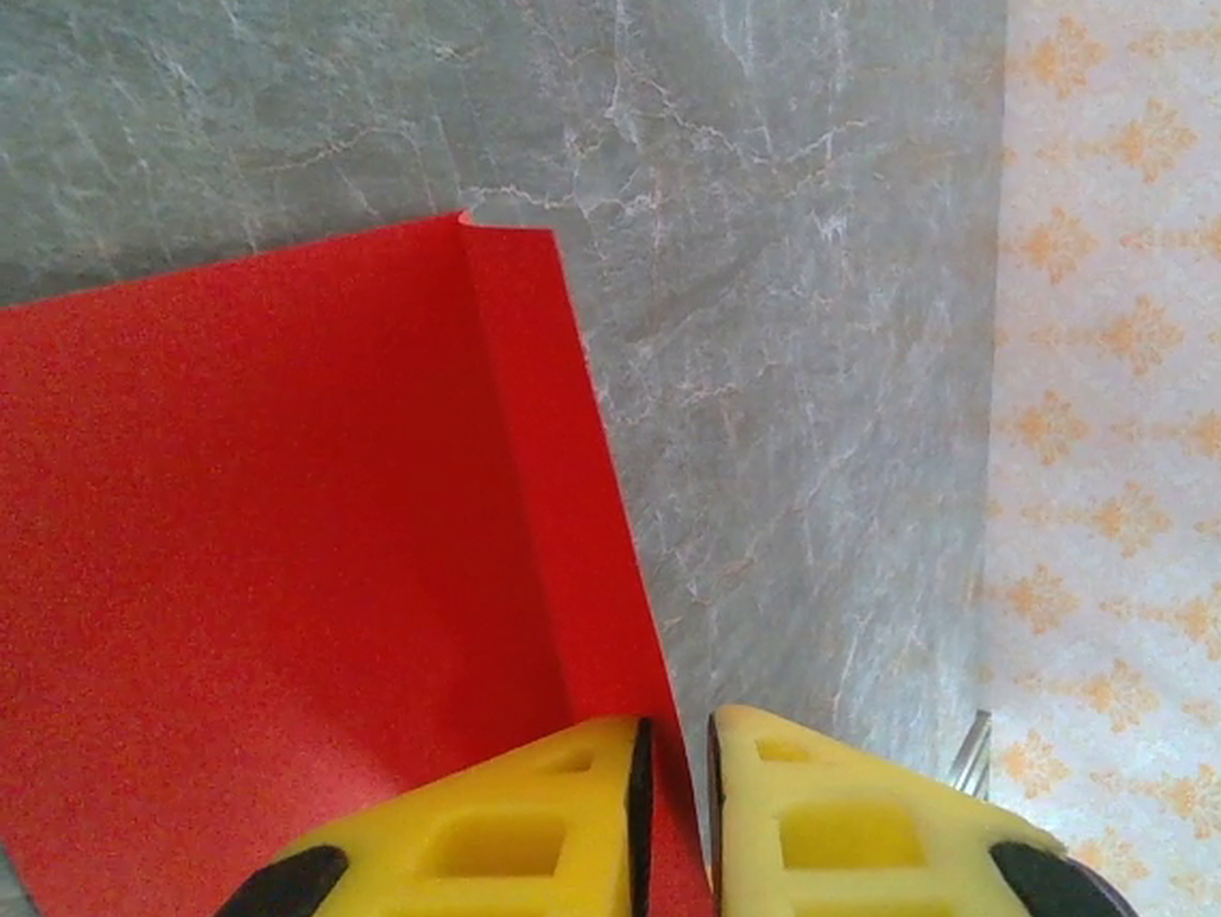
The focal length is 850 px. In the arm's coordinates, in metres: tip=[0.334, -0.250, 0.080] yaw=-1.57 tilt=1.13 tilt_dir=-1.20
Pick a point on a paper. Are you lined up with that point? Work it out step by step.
Paper: pixel (279, 568)
Spot straight below the gripper: (324, 664)
Offset right in the picture ≈ -0.006 m
Offset up in the picture ≈ 0.016 m
Picture right, in the arm's axes = (cos(yaw), sin(yaw)) = (cos(-1.57), sin(-1.57)) = (0.001, -1.000)
Picture up, in the arm's axes = (-sin(yaw), cos(yaw)) = (1.000, 0.001)
Move = offset right * picture right + offset up * picture up = -0.006 * (0.001, -1.000) + 0.016 * (1.000, 0.001) = (0.016, 0.006) m
New position = tip + move = (0.334, -0.250) + (0.016, 0.006) = (0.350, -0.244) m
Distance to move = sqrt(0.016^2 + 0.006^2) = 0.017 m
Lined up (within 0.02 m)? 0.017 < 0.02, so yes
